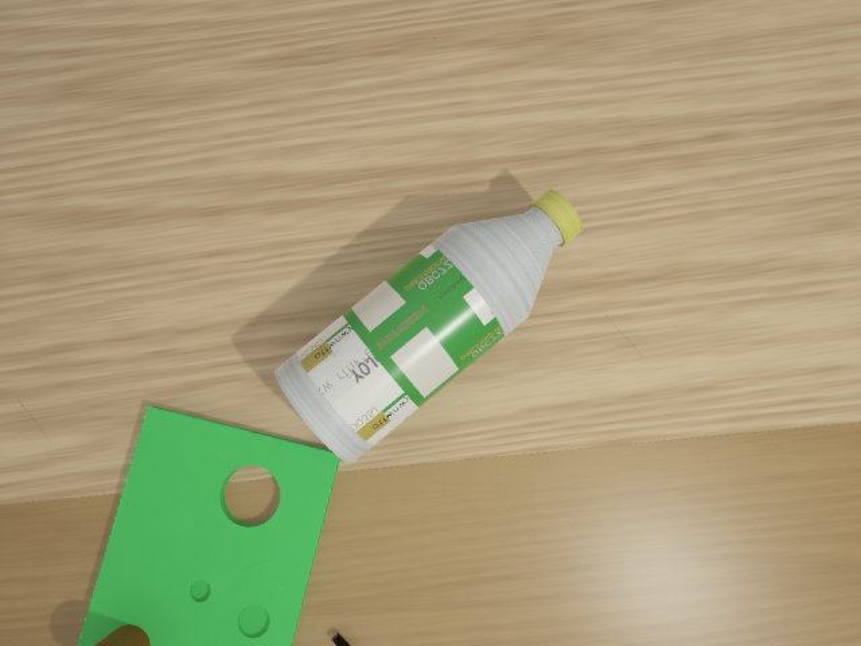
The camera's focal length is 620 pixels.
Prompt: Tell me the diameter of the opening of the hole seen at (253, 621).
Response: roughly 1.8 centimeters

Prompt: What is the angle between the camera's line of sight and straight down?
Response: roughly 7 degrees

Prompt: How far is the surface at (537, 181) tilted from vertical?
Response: roughly 90 degrees

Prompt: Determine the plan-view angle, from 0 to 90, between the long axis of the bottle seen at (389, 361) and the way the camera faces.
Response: roughly 51 degrees

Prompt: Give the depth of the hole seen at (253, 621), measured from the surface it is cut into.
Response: roughly 0.4 centimeters

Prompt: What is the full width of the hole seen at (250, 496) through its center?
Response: roughly 3.5 centimeters

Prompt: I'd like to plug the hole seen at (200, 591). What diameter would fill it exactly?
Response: roughly 1.2 centimeters

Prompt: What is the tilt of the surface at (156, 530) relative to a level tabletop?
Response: roughly 0 degrees

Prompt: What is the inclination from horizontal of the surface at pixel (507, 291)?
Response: roughly 30 degrees

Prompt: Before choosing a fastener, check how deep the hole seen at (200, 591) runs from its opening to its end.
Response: roughly 0.4 centimeters

